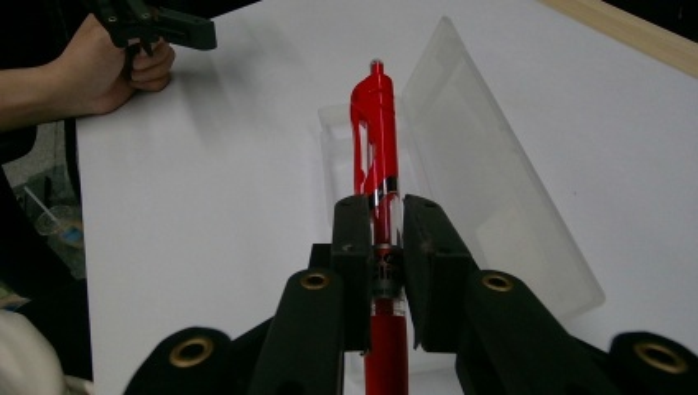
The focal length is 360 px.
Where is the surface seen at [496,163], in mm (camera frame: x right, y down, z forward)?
(78, -18, 189)

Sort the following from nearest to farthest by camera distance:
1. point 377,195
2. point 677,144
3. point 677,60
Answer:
point 377,195
point 677,144
point 677,60

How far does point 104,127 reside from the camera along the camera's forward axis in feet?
1.168

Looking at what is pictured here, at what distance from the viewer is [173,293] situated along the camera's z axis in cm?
24.0

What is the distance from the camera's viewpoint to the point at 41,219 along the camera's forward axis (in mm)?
1120

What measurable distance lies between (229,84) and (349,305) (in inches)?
14.10

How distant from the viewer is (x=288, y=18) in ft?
1.464

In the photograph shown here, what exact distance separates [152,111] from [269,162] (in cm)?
15.7

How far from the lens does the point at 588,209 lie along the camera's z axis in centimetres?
24.3

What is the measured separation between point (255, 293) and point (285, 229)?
0.050 metres

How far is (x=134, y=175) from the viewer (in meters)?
0.311

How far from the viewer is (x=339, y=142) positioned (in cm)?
30.7

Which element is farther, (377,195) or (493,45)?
(493,45)

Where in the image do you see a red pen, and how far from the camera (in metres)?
[376,155], 0.098 metres

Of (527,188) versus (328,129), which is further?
(328,129)

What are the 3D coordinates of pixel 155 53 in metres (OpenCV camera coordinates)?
(-0.189, -0.141, 0.349)

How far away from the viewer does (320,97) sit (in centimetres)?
34.7

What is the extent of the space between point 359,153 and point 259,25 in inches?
16.08
